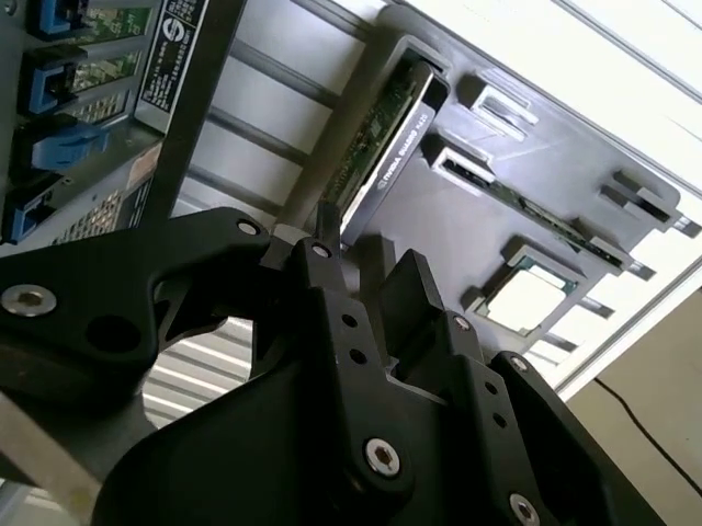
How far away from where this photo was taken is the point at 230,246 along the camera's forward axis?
0.10 m

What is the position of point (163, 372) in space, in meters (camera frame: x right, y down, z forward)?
(-0.156, 0.093, 0.363)

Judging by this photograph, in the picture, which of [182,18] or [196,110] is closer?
[182,18]

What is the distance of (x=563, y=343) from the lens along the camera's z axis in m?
0.34

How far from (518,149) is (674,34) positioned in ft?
0.31

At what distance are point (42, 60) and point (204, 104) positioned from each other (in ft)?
0.45

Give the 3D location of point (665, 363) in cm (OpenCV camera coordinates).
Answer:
(109.4, 35.1, 148.9)

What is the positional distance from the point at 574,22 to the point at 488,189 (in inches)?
3.76

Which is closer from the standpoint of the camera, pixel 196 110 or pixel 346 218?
pixel 346 218

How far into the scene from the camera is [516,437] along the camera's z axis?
0.08 m

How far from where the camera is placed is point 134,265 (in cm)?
7.8

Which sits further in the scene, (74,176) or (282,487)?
(74,176)

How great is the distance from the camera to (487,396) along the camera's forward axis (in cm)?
8.8

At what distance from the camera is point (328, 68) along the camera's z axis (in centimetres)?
23.8

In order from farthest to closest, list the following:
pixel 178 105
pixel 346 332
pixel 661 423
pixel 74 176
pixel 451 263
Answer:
pixel 661 423 → pixel 451 263 → pixel 178 105 → pixel 74 176 → pixel 346 332

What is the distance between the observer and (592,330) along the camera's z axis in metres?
0.33

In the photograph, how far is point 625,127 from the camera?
25.3 cm

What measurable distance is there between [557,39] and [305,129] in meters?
0.15

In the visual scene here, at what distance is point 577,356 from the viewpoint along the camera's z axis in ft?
1.15

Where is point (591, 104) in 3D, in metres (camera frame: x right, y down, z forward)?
(0.139, -0.091, 0.247)

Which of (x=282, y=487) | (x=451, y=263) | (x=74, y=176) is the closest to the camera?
(x=282, y=487)

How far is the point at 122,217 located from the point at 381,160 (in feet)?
0.47

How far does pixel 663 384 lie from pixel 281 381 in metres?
1.90
